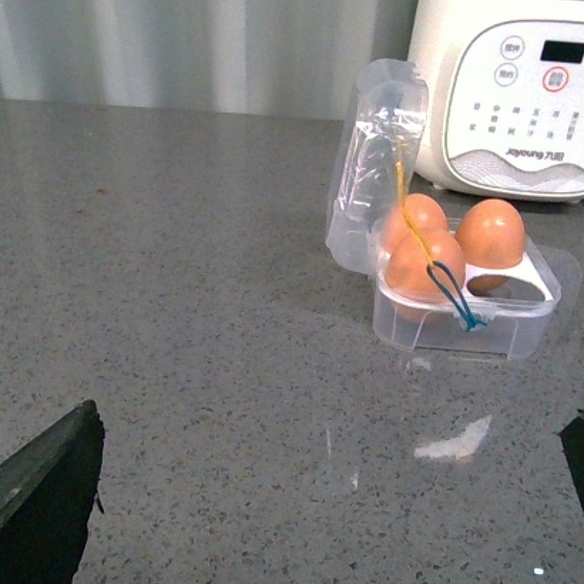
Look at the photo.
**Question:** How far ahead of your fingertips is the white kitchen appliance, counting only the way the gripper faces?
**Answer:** 39.6 centimetres.

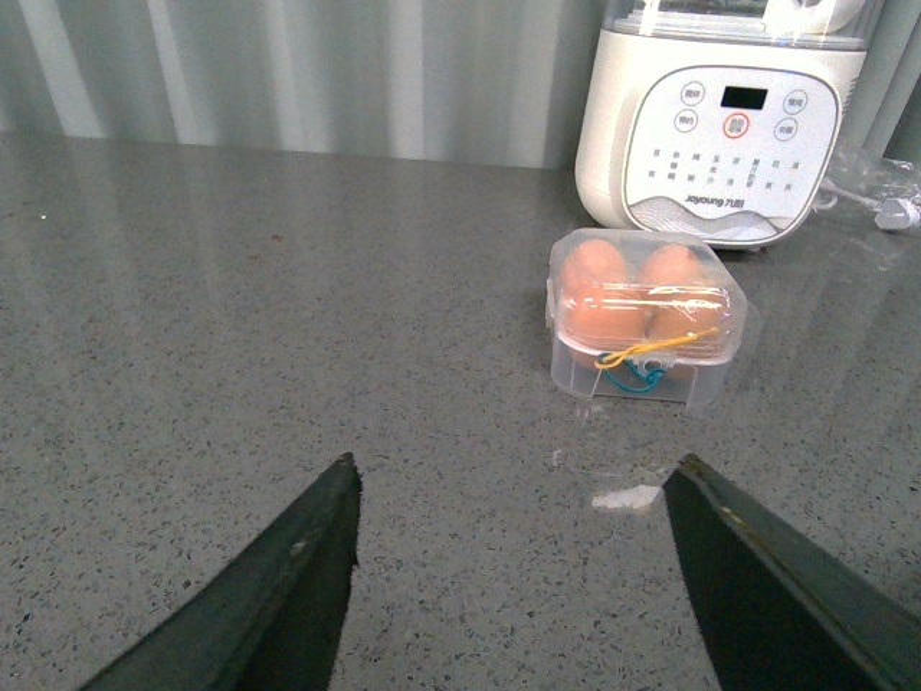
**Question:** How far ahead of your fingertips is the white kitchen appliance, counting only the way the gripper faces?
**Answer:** 39.6 centimetres.

